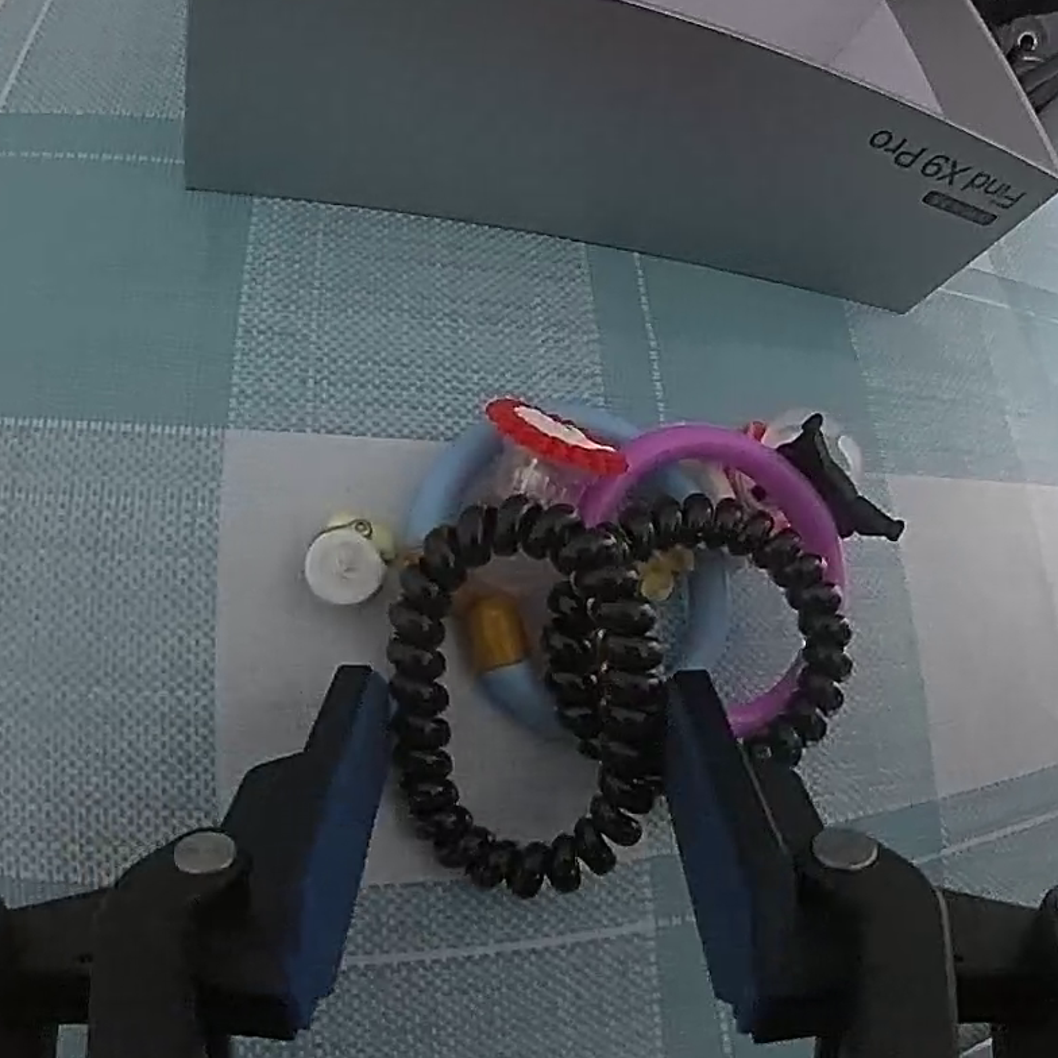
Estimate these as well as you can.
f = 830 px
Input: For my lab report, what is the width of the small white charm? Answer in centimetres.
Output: 1.4
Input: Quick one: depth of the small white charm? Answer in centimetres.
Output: 12.5
